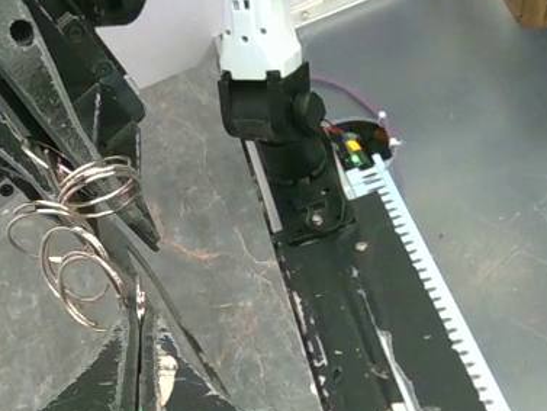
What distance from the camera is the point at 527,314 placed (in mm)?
547

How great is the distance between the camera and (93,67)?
0.235 meters

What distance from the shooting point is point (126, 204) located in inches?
7.36

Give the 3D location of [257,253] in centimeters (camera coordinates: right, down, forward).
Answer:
(-1.8, 4.9, 65.2)

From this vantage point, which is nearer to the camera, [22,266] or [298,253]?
[298,253]

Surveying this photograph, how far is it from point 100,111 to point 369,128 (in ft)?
1.681

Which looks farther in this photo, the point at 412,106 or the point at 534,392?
the point at 412,106

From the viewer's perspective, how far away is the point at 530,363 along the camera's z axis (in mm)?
520

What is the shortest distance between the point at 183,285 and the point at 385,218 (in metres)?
0.210

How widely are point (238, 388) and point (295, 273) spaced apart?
0.128 metres

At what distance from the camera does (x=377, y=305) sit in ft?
1.905

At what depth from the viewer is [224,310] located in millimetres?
615

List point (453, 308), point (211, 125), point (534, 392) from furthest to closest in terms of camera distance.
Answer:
point (211, 125), point (453, 308), point (534, 392)

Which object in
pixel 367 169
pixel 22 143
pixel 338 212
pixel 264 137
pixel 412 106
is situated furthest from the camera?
pixel 412 106

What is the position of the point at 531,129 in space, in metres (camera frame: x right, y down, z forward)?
(0.244, -0.072, 0.671)

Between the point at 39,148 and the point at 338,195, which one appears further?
the point at 338,195

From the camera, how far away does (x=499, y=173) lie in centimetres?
64.5

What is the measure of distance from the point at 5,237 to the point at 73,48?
23.85 inches

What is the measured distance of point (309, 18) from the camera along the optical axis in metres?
0.889

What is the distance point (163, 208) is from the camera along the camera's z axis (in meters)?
0.726

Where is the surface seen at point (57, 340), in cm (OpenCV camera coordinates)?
(-23.0, 14.4, 63.7)

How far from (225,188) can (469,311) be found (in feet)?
0.960

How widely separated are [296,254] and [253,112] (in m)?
0.149
